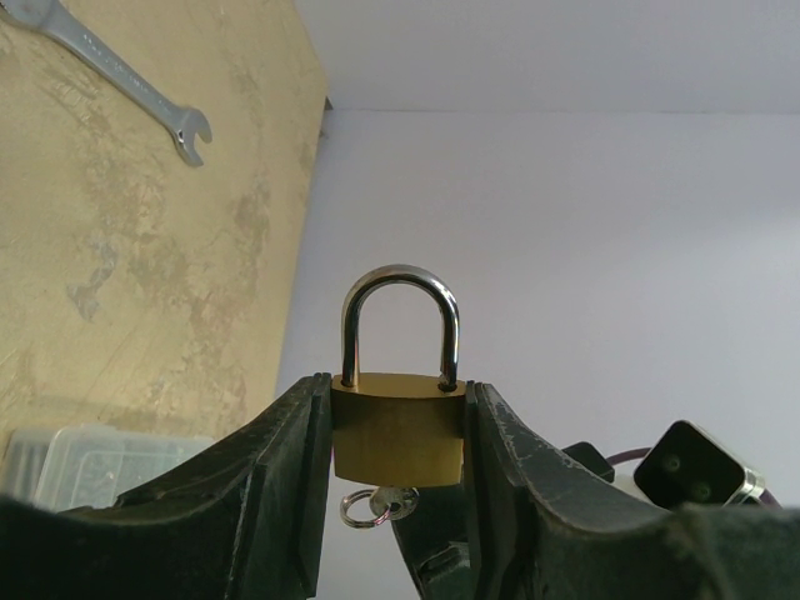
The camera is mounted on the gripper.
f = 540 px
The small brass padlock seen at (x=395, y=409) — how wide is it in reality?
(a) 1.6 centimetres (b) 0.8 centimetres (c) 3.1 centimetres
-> c
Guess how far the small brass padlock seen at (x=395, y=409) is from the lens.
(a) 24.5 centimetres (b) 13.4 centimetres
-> b
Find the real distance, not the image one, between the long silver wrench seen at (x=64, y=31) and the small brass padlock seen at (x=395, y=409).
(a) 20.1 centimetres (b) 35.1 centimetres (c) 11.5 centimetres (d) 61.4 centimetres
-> b
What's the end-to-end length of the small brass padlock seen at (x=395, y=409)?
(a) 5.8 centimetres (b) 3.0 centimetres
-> a
